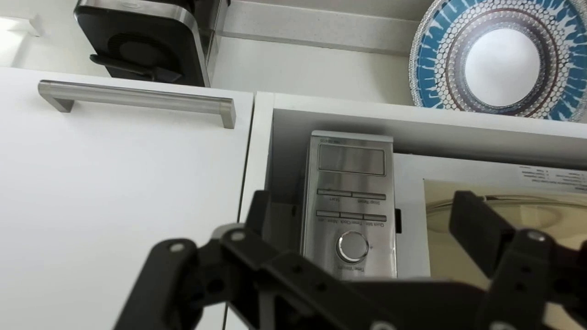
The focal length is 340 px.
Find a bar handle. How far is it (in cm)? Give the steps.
Position in the image: (138, 98)
Opposite edges: (39, 94), (235, 113)
Span in the image = √((235 − 39)² + (113 − 94)²) = 197 px
Actual span ≈ 17.9 cm
Distance from the camera = focal length × actual span / span in the image = 340 × 17.9 / 197 = 30.9 cm
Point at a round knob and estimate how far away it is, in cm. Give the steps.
Position in the image: (352, 246)
Opposite edges: (336, 247), (368, 247)
Span in the image = 368 − 336 = 32 px
Actual span ≈ 2.9 cm
Distance from the camera = focal length × actual span / span in the image = 340 × 2.9 / 32 = 30.8 cm
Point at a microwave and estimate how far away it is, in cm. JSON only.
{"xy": [410, 238], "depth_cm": 34.7}
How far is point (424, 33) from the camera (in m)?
0.70
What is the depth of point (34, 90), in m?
0.34
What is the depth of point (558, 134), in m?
0.35
